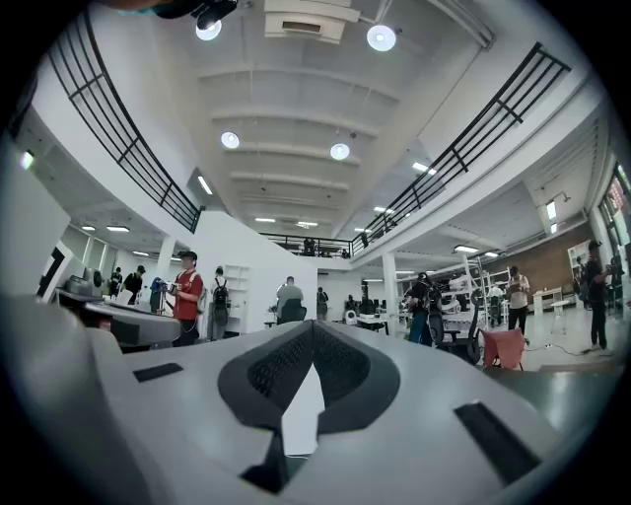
* **the spot at pixel (x=246, y=216) distance from lens (metres):** 8.29
* **the spot at pixel (x=236, y=204) camera depth (metres):** 6.77
* **the spot at pixel (x=324, y=150) distance from viewpoint (metres):** 4.92
